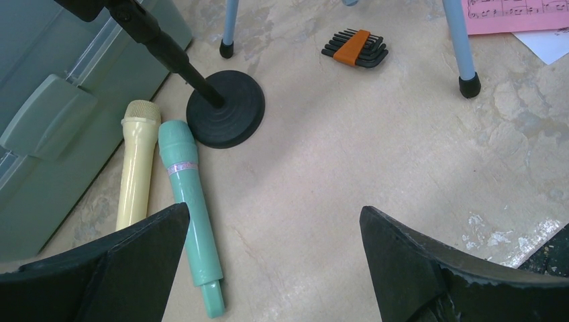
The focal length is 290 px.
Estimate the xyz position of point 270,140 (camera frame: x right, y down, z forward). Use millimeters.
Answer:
(-22, -27, 365)

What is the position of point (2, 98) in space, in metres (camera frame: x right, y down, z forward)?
(-0.283, -0.063, 0.285)

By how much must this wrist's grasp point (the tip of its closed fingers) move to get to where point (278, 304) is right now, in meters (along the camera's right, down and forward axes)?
(-0.003, 0.128, 0.162)

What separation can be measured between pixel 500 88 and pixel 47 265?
1.294 feet

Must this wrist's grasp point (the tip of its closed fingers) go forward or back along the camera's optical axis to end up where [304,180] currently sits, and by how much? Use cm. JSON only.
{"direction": "forward", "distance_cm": 19.2}

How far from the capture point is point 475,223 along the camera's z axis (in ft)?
0.936

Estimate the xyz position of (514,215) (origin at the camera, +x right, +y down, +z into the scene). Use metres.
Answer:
(0.221, 0.052, 0.279)

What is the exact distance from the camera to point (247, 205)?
35.0cm

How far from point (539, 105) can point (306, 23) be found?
29.0 centimetres

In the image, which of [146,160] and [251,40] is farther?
[251,40]

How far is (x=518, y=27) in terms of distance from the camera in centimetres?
32.0

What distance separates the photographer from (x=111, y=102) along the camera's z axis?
368mm

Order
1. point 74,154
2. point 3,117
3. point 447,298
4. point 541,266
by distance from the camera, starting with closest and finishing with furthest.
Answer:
point 447,298, point 541,266, point 3,117, point 74,154

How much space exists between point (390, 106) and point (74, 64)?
360 millimetres

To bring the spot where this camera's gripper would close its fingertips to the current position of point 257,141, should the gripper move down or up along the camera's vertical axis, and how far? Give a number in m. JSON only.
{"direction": "up", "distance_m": 0.051}

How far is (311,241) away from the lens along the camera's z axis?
12.59 inches

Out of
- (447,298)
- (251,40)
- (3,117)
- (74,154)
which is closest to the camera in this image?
(447,298)

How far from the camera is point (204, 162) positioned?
38.0 centimetres

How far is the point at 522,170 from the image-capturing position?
0.943 feet

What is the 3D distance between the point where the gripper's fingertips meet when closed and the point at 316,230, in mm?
185

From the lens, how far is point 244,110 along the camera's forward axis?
36.8 cm

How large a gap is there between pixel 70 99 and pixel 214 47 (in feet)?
0.660

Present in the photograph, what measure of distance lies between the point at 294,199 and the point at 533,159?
9.75 inches

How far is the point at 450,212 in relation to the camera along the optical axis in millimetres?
294

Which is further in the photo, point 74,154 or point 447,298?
point 74,154

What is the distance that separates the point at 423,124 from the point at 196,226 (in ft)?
0.918

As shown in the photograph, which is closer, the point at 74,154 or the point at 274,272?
the point at 274,272
